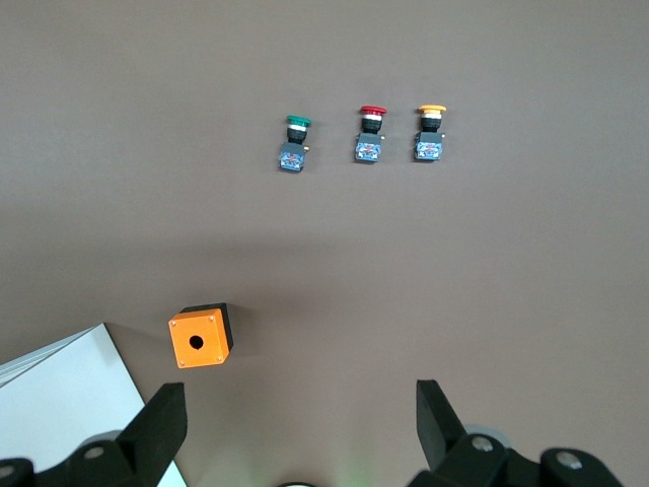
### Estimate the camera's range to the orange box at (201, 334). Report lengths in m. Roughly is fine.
0.59

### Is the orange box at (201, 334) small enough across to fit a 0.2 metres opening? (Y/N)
Y

